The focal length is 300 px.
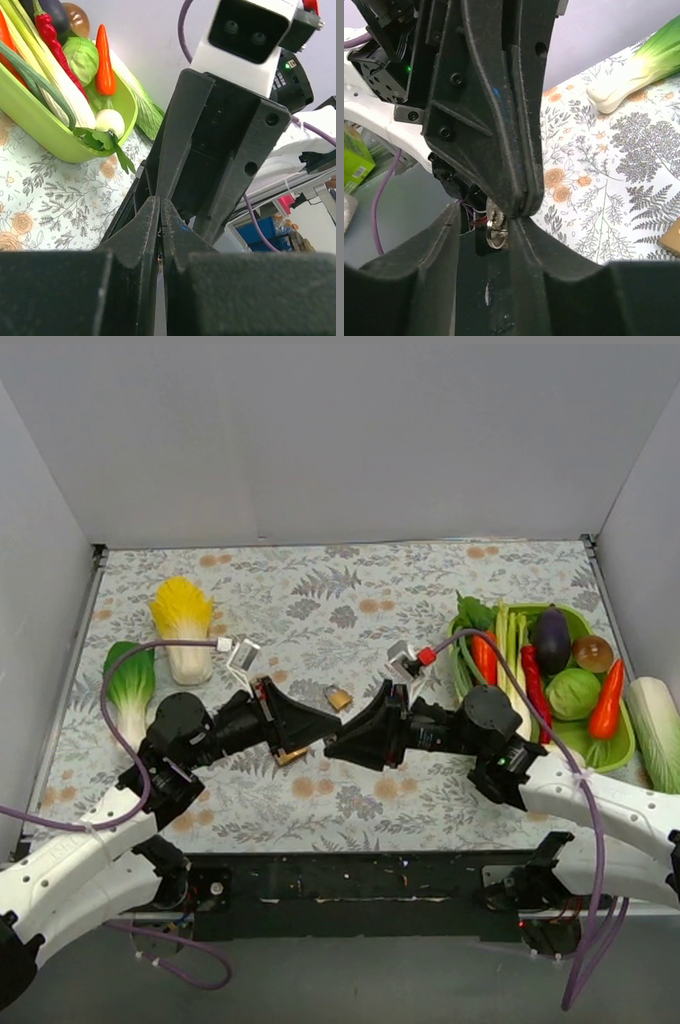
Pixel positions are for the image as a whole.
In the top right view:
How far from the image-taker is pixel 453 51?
143mm

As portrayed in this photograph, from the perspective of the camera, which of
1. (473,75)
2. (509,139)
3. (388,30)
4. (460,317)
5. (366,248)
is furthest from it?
(366,248)

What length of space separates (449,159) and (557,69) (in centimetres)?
61.0

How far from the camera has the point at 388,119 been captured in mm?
429

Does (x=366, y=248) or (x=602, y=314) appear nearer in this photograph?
(x=602, y=314)

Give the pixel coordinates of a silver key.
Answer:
(498, 230)

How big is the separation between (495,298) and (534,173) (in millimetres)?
340

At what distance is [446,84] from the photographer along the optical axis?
0.489ft

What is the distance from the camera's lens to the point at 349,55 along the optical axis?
288 millimetres

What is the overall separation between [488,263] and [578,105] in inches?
13.28

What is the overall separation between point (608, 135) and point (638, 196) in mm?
133

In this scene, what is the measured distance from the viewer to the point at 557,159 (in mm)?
523

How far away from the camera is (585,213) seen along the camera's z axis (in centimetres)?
42.7

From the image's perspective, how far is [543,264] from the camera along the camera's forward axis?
76mm

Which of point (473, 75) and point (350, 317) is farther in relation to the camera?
point (473, 75)

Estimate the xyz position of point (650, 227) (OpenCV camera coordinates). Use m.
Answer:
(0.164, 0.071, 0.370)

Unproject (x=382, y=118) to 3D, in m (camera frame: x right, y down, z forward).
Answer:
(-0.190, -0.073, 0.428)

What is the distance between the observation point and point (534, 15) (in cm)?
14.3
